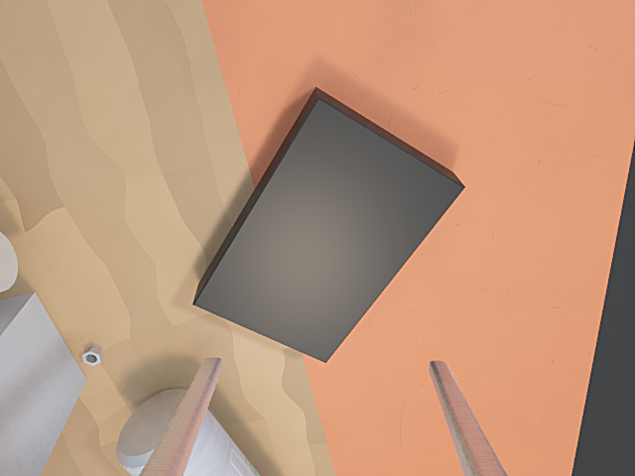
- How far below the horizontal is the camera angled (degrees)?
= 62
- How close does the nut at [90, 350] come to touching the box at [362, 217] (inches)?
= 3
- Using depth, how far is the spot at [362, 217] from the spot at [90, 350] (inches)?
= 7
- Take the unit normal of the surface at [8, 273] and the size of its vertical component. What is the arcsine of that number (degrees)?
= 0
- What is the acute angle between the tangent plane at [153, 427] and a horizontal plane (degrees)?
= 90
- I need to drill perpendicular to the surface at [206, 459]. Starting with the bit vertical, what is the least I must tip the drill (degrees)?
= 55
